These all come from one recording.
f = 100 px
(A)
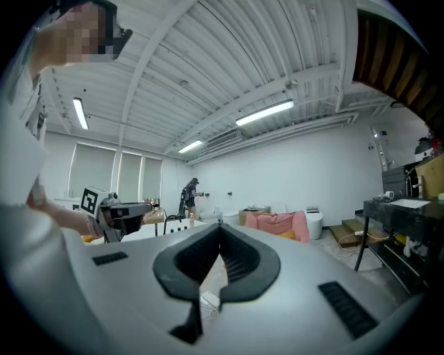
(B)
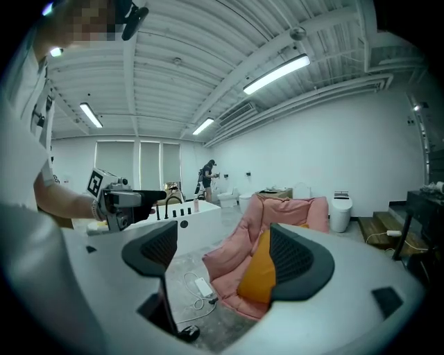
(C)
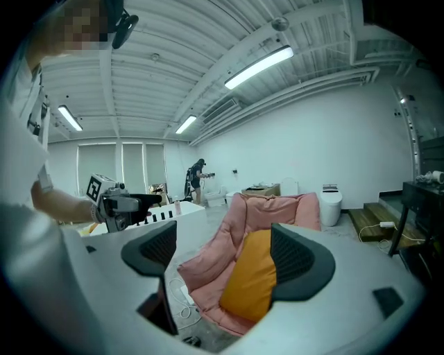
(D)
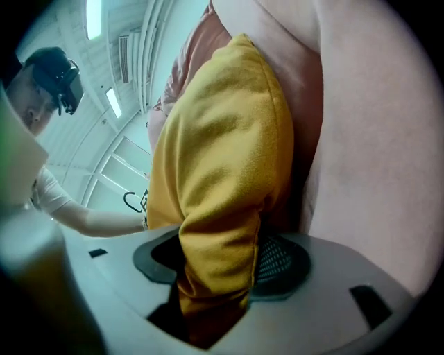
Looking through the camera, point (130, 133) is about 3.01 m away.
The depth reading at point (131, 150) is 3.08 m.
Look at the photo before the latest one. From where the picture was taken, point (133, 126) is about 2.65 m away.
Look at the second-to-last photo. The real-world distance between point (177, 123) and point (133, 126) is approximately 1.52 m.
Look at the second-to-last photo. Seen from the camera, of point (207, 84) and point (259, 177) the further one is point (259, 177).
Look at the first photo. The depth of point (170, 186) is 4.15 m.
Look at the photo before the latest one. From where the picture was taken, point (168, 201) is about 2.61 m away.
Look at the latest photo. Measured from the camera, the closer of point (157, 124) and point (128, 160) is point (157, 124).
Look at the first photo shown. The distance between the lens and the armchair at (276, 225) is 0.94 m.
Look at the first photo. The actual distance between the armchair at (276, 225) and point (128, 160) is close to 4.64 m.
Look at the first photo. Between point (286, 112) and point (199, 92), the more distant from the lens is point (286, 112).
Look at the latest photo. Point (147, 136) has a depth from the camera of 3.36 m.
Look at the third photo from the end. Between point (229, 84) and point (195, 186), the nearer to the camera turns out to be point (229, 84).
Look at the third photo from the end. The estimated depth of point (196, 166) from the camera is 4.61 m.
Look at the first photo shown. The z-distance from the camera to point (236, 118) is 2.39 m.
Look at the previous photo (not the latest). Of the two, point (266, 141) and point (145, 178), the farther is point (145, 178).
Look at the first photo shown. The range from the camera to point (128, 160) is 3.11 m.
